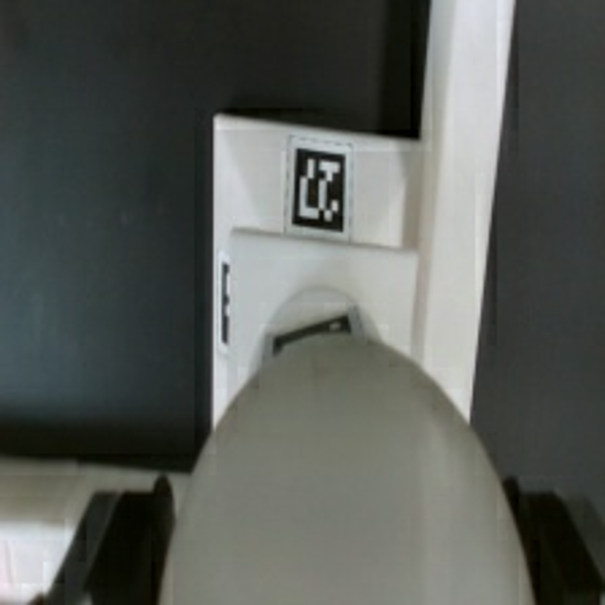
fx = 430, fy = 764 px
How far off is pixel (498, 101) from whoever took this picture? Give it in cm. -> approximately 15 centimeters
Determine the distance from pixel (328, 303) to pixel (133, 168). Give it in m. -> approximately 0.10 meters
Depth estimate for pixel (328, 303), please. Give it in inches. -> approximately 5 inches
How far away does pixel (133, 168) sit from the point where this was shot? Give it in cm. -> approximately 19 centimeters
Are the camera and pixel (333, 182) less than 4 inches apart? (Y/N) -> N
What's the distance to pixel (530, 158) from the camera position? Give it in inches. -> approximately 7 inches
